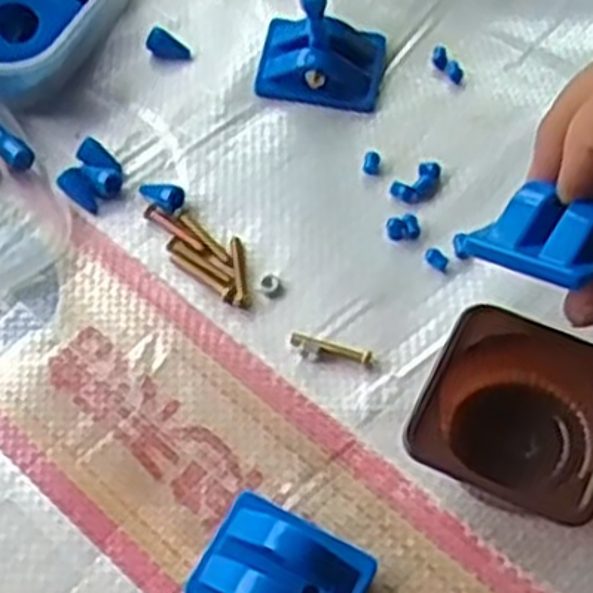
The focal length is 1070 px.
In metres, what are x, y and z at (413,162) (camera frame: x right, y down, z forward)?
(0.041, -0.047, 0.373)

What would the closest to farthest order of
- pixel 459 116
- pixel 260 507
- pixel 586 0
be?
1. pixel 260 507
2. pixel 459 116
3. pixel 586 0

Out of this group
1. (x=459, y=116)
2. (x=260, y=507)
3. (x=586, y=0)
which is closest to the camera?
(x=260, y=507)

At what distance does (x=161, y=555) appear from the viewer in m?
0.305

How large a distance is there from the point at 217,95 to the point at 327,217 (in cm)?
6.9

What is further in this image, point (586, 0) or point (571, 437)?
point (586, 0)

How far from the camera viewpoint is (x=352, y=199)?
368 millimetres

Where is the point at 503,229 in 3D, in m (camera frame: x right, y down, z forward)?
(0.057, -0.018, 0.294)

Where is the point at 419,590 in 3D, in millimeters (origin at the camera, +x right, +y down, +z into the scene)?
(34, 81, 295)

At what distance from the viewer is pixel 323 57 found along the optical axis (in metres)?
0.383

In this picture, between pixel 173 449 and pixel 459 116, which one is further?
pixel 459 116

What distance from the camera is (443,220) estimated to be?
0.361 metres

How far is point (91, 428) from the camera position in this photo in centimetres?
32.6

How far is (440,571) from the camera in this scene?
29.7 centimetres

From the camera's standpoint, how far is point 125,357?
0.339 m

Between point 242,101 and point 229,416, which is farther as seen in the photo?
point 242,101

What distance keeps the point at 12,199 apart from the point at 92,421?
93 millimetres

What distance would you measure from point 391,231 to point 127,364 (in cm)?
9.8

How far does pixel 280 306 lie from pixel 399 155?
74 mm

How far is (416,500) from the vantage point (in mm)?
308

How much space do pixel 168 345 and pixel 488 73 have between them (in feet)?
0.522

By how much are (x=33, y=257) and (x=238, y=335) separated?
0.078 meters

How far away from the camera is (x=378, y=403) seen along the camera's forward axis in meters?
0.325
